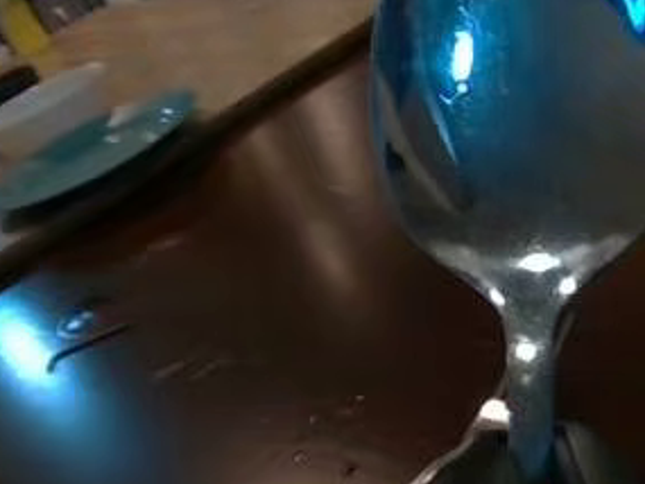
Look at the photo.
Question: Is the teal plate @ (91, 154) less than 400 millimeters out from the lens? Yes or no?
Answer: no

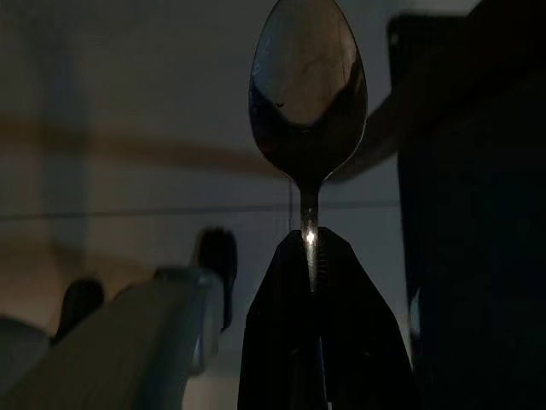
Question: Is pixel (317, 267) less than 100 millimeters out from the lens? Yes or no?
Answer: yes

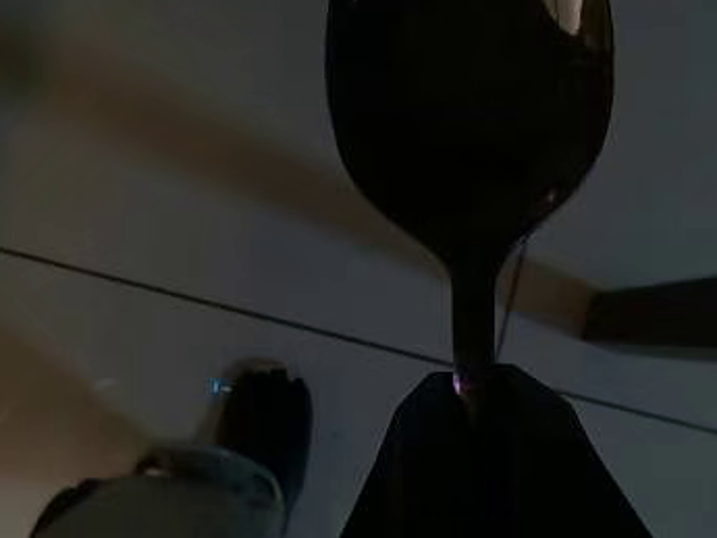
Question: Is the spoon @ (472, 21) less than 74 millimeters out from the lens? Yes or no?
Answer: no

